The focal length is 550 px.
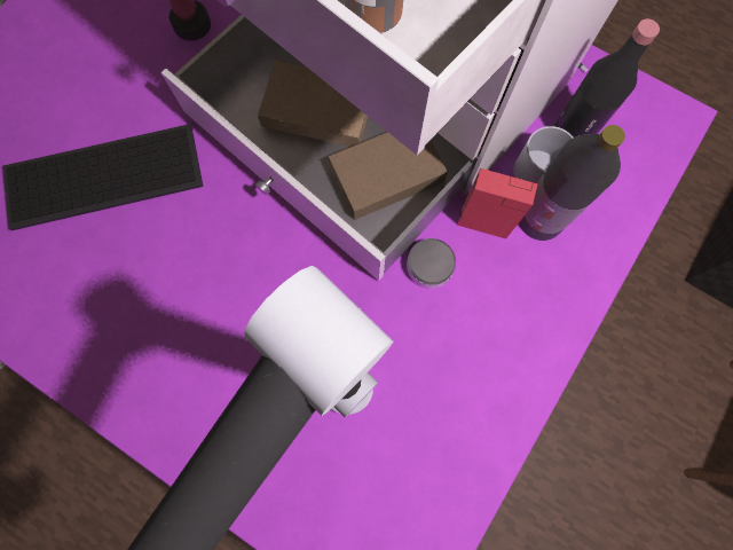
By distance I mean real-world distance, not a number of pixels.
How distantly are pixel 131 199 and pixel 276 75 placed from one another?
35.8 centimetres

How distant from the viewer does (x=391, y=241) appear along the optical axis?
1001mm

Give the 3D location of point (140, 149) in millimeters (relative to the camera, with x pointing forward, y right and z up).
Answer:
(1039, -427, 237)

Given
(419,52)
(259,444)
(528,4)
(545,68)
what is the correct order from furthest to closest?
(545,68), (419,52), (528,4), (259,444)

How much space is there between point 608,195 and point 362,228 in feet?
1.534

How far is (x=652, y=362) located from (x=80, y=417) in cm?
162.8

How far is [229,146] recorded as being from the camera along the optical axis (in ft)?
3.309

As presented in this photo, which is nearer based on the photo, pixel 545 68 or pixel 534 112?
pixel 545 68

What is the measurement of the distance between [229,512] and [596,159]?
641 mm

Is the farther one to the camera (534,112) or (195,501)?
(534,112)

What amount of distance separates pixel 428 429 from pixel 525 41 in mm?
610

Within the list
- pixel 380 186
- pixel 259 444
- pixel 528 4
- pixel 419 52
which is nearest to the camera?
pixel 259 444

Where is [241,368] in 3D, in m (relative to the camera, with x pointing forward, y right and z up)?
(0.954, -0.217, -0.162)

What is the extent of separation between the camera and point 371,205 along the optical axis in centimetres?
97.8

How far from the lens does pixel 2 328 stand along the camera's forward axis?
972 millimetres

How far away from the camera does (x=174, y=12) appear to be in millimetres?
1068

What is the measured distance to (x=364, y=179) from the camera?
0.982m

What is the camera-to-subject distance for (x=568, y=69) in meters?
0.962

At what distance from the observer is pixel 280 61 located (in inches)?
43.10

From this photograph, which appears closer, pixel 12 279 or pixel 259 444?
pixel 259 444

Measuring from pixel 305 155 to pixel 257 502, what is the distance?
0.619m

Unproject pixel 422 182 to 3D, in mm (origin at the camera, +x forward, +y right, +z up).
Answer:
(981, 99, 164)

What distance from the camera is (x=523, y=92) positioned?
2.535ft
